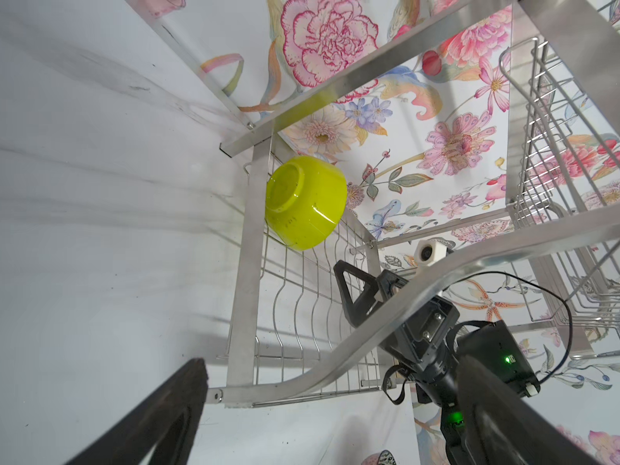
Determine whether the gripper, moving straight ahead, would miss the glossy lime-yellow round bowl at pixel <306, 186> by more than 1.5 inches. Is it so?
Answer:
No
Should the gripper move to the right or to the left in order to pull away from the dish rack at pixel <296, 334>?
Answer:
right
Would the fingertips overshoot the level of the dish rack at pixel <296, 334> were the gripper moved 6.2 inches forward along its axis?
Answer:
No
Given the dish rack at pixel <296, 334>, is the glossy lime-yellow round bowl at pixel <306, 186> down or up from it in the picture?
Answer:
up
